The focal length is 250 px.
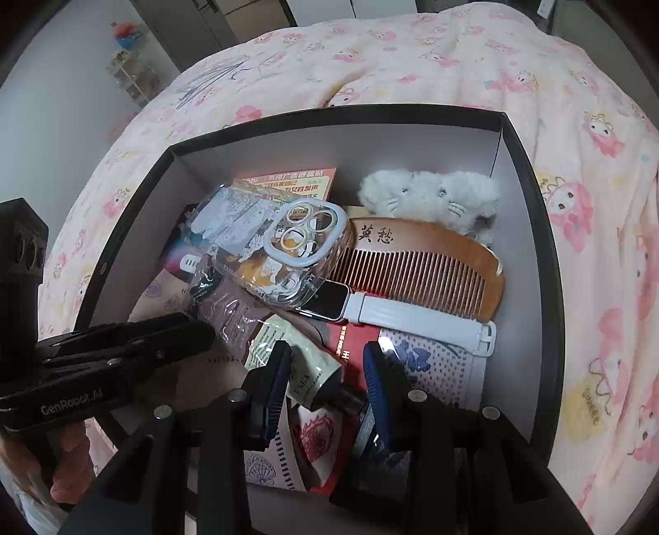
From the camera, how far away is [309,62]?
360 mm

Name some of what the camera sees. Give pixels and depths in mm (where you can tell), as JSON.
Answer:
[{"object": "wooden comb", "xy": [428, 264], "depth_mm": 138}, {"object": "white watch band", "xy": [416, 317]}, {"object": "fluffy white toy", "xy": [433, 194], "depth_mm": 145}, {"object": "clear phone case", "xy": [280, 247]}, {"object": "red packet", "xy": [350, 350], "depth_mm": 139}, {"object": "pink cartoon quilt", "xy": [597, 206]}]

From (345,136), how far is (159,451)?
195 millimetres

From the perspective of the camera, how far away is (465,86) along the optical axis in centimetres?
21.5

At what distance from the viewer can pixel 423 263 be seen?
0.456 ft

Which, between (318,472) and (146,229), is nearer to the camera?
(318,472)

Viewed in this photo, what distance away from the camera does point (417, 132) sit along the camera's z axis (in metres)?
0.138

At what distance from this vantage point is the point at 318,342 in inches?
5.63

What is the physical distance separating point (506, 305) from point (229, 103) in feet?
1.369

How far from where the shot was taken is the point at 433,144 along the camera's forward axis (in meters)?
0.142

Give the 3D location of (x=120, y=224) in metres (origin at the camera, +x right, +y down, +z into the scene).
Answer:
(-0.183, -0.051, 0.167)

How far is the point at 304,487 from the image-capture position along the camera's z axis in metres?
0.103

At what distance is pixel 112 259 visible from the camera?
0.164 metres

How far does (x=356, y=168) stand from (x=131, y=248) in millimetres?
211

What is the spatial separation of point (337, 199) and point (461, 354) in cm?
15.7

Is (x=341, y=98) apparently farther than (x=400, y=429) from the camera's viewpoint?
Yes

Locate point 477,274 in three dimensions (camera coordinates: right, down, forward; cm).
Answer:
(8.7, -0.4, 12.7)

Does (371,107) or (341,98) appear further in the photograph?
(341,98)
